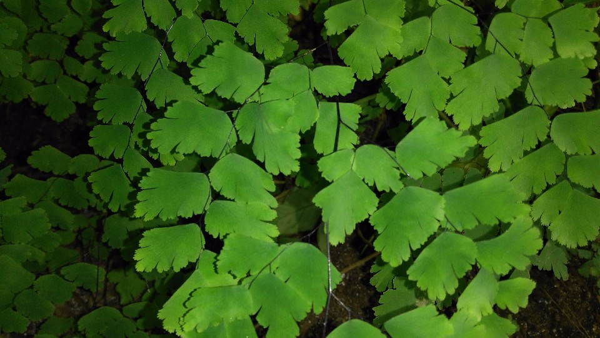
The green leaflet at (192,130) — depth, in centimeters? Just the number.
12.6
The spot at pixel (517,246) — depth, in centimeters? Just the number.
12.4
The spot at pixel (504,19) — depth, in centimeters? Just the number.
13.4
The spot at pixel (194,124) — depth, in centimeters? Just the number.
12.7
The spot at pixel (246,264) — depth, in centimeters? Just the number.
12.1
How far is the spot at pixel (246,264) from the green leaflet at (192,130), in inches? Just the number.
1.3
